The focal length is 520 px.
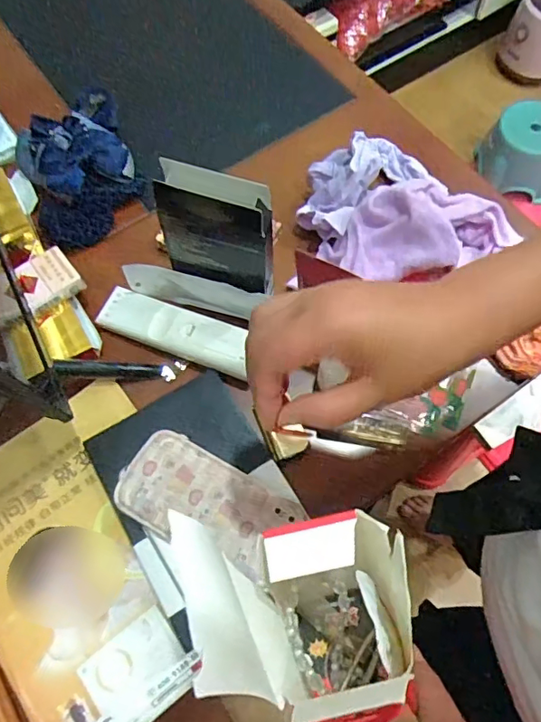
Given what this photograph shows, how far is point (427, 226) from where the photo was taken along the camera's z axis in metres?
0.505

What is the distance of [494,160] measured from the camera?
1.521 meters

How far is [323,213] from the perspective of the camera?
579mm

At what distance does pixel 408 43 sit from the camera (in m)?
1.675

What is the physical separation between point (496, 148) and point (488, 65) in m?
0.390

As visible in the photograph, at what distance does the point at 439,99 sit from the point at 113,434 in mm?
1627

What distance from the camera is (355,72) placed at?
0.719m

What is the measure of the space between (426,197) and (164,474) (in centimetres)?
36.3

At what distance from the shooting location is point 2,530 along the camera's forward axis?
48.4 cm

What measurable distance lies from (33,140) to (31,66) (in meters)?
0.176

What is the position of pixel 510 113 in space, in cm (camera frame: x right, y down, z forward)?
(66.2, -68.2, 144.5)

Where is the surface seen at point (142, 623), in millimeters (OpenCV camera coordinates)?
(-109, 224, 447)

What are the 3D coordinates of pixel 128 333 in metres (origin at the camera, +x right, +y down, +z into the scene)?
(-0.146, -0.028, 0.540)

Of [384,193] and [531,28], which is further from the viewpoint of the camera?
[531,28]

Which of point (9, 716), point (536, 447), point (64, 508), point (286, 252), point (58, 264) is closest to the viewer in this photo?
point (536, 447)

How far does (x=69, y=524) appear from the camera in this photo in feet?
1.605

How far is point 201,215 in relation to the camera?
1.586 feet

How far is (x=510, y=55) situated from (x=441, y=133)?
33.8 centimetres

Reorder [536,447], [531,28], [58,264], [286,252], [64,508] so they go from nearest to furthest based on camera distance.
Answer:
[536,447], [64,508], [58,264], [286,252], [531,28]

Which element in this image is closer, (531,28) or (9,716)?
(9,716)

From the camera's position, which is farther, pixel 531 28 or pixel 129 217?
pixel 531 28

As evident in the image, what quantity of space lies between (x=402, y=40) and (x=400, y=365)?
5.632ft

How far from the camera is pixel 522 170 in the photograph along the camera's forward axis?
150.8cm
